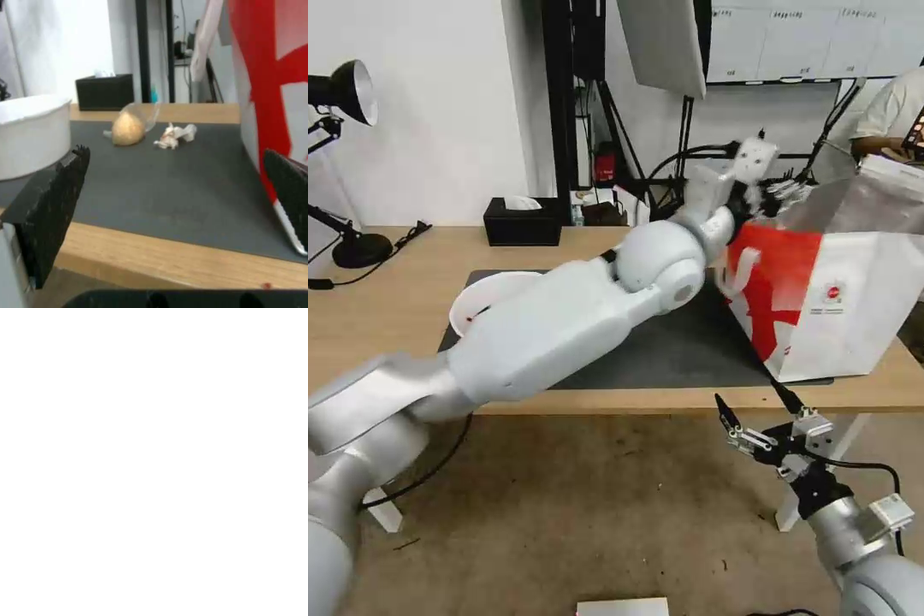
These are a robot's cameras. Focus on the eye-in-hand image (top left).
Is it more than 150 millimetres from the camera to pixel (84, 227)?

Yes.

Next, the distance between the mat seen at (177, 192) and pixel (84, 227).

148 millimetres.

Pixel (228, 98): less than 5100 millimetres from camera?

Yes.

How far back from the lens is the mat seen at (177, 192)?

343 millimetres.

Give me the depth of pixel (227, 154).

436 millimetres.

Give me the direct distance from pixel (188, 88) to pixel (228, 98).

1252 millimetres.

